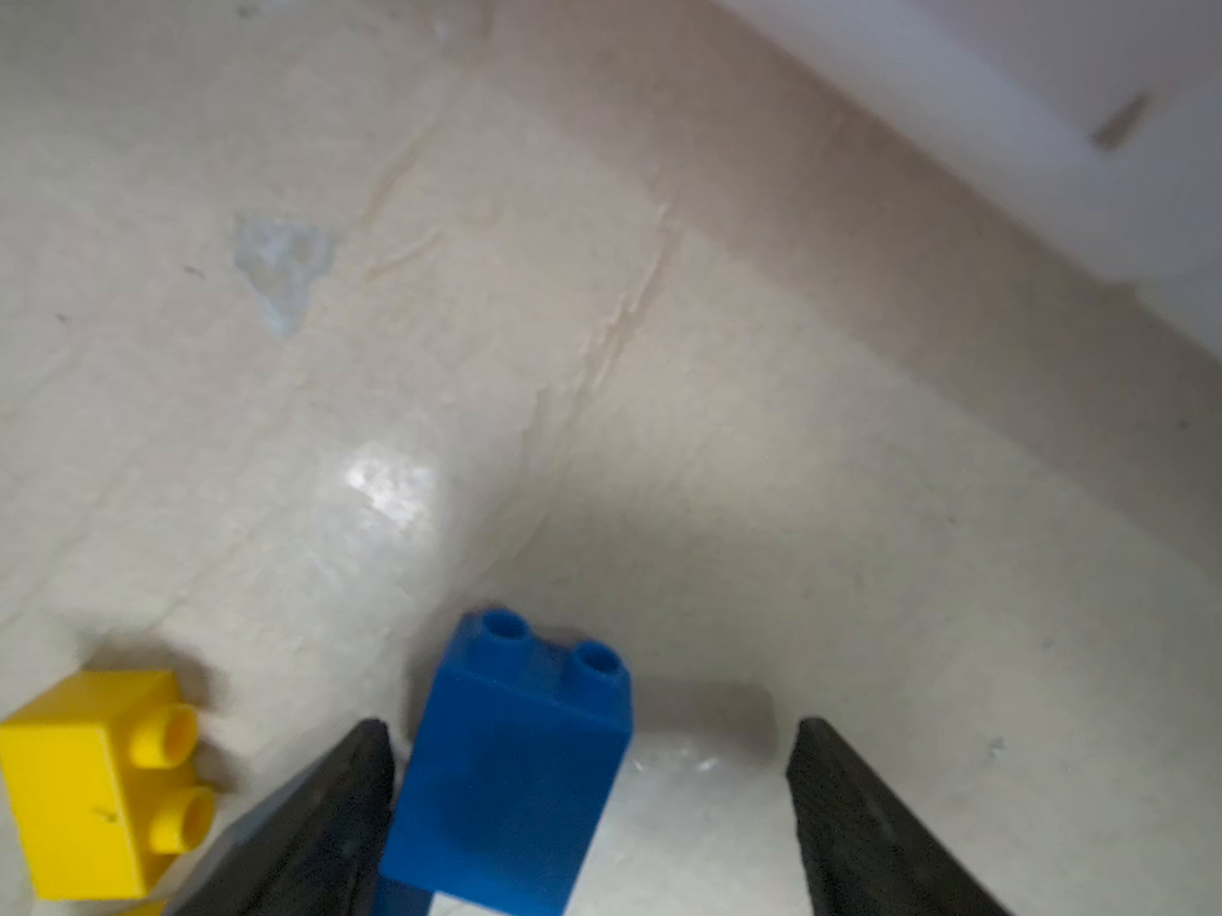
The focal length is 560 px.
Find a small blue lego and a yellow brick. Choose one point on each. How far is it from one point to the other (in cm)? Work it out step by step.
Small blue lego: pixel (526, 728), depth: about 8.2 cm
Yellow brick: pixel (97, 746), depth: about 9.0 cm
Difference across the image: about 7.0 cm
Depth difference = 9.0 - 8.2 = 0.8 cm
Total distance = sqrt(difference across the image^2 + depth difference^2) = sqrt(7.0^2 + 0.8^2) = 7.0 cm
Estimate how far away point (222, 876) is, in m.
0.063
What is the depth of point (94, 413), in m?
0.095
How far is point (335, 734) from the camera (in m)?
0.105
